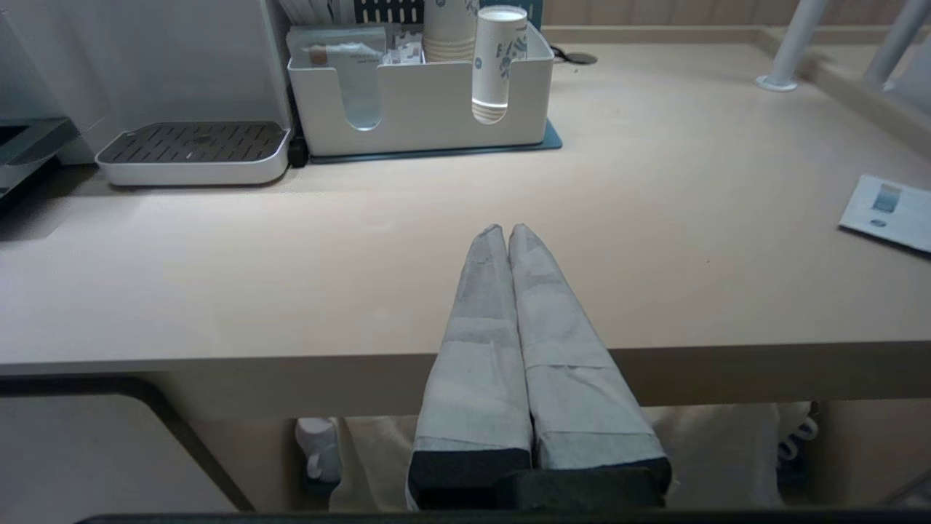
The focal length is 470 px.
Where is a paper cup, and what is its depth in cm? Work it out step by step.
Pixel: (512, 37)
Edge pixels: (475, 52), (525, 58)
Apparent size = √((525 − 475)² + (58 − 52)²) = 50 px
True size ≈ 5.4 cm
Depth = focal length × true size / apparent size = 470 × 5.4 / 50 = 50.8 cm
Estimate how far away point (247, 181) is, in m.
0.497
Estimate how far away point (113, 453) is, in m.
0.424
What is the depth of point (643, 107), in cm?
66.0
